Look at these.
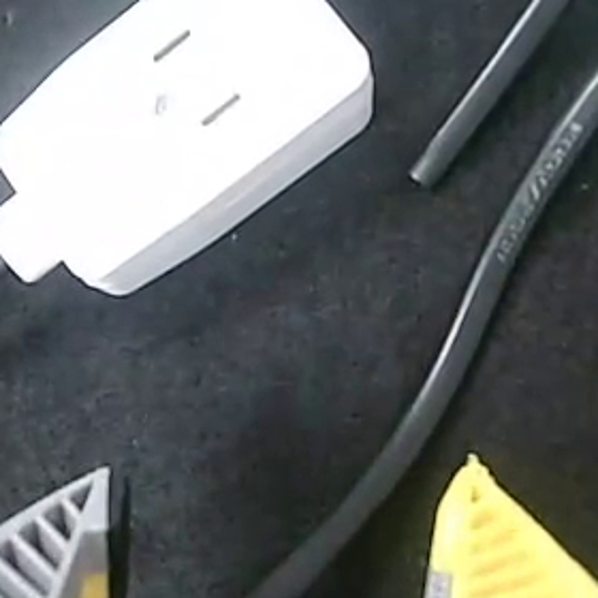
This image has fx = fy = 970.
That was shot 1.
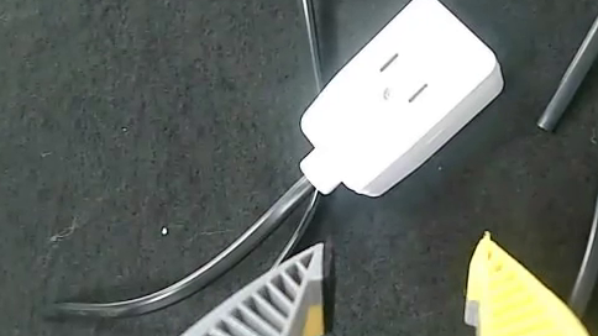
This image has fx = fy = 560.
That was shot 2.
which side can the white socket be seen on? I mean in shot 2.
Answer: right
